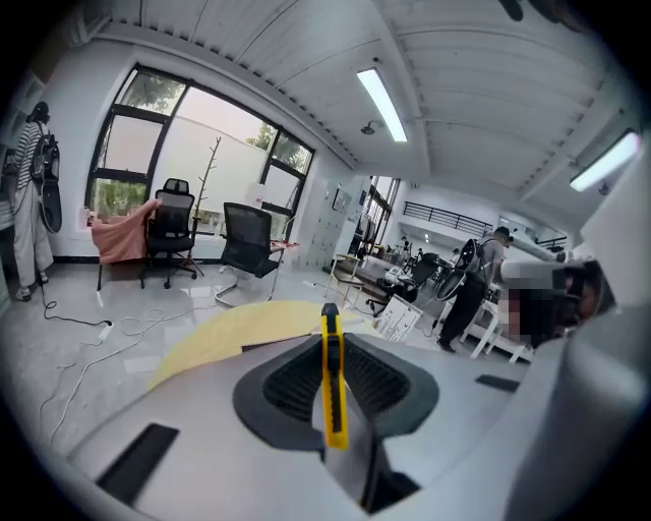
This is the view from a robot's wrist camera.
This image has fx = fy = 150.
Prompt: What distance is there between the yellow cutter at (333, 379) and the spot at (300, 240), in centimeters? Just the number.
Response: 314.4

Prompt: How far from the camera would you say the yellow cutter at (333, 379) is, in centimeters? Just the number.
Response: 8.3

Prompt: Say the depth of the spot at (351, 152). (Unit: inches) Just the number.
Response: 127.3

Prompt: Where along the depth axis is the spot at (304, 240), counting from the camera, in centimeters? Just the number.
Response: 307.2

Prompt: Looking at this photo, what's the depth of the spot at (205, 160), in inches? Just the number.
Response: 66.9

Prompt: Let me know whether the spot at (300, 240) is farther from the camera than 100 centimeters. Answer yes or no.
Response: yes

